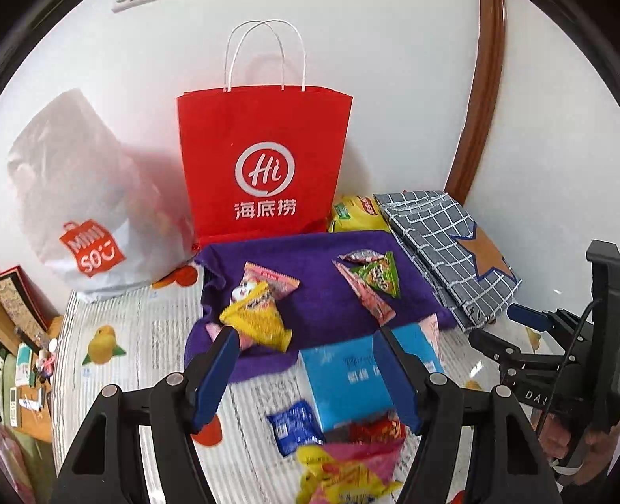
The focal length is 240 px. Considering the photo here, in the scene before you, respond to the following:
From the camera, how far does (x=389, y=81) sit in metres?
0.397

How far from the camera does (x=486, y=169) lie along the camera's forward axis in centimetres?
53.1

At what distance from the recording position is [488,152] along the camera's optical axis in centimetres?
50.5

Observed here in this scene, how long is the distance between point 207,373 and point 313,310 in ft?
0.869

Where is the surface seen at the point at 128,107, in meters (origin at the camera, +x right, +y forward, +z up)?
(-0.297, 0.261, 0.248)

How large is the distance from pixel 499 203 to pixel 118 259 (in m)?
0.846

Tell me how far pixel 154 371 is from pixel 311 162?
354mm

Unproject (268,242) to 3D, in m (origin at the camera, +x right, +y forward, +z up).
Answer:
(-0.068, 0.391, 0.016)

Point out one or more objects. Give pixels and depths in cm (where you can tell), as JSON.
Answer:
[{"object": "yellow packet", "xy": [257, 320], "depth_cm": 23.7}, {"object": "pink packet", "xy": [271, 280], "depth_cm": 31.1}, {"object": "pink stick", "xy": [366, 298], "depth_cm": 34.4}, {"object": "purple cloth", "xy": [318, 278], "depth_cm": 38.1}, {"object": "white plastic bag", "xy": [81, 191]}, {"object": "small blue packet", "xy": [293, 426], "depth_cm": 18.7}]

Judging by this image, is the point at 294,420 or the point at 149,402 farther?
the point at 294,420

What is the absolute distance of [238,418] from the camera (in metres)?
0.210

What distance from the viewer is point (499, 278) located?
0.400 m

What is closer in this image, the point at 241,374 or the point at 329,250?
the point at 241,374

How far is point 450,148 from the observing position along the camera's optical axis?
564mm

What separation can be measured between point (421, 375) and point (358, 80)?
0.494 meters

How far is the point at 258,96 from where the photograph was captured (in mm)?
248

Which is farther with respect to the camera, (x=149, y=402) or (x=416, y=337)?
(x=416, y=337)

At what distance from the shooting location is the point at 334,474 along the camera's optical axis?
0.444 feet
